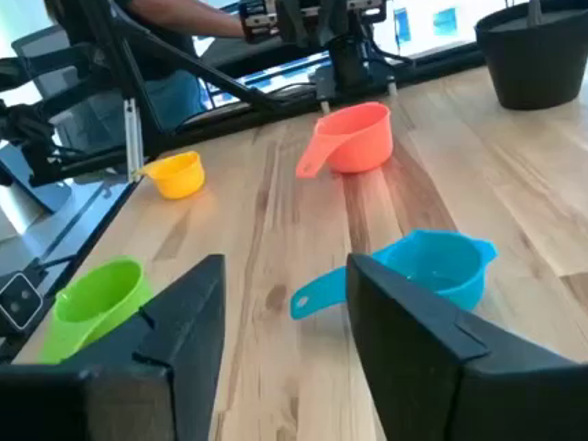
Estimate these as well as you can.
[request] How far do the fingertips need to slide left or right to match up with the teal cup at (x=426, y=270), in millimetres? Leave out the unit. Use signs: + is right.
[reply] 115
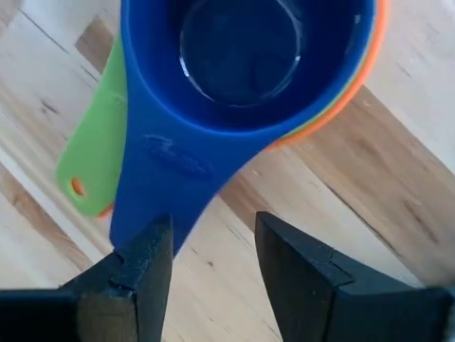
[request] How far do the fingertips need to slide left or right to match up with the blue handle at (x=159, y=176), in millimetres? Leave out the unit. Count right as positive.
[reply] -21
